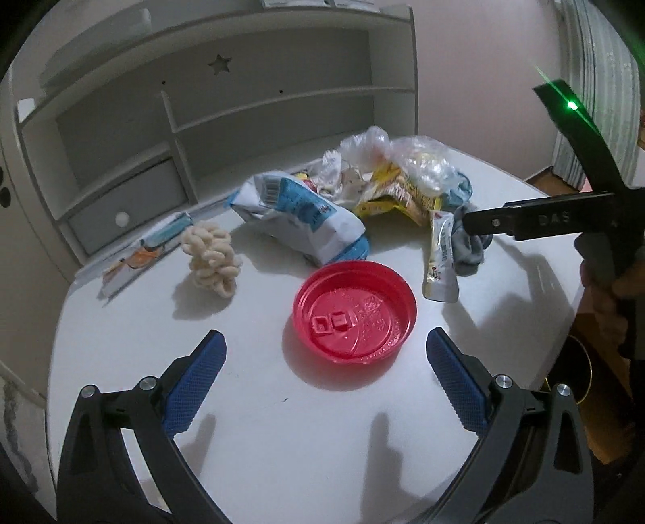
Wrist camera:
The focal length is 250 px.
What distance is there between the white table located at (x=282, y=435) and the spot at (x=447, y=331)? Report lengths in cm.
Answer: 13.4 cm
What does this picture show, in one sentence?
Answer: A gripper's two jaws reach over a white desk with a red plastic lid, a knotted rope-like item and a cluster of wrappers on it.
Which is nearer in depth, the white table located at (x=282, y=435) or the white sachet located at (x=439, y=258)?
Answer: the white table
How far does the spot at (x=235, y=92) lie from the point of view of this shot? Report lengths in cm.
Answer: 38.7 cm
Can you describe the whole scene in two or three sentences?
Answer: A white desk with a grey and white shelf unit at its back holds a round red lid, a knotted cream item and a pile of crumpled packaging. Black gripper jaws with blue pads come in from the bottom. On the right, a hand holds another black device with a glowing green light.
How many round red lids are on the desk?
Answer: There is one round red lid.
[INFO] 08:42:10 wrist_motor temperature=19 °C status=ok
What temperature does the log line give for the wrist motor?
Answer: 19 °C
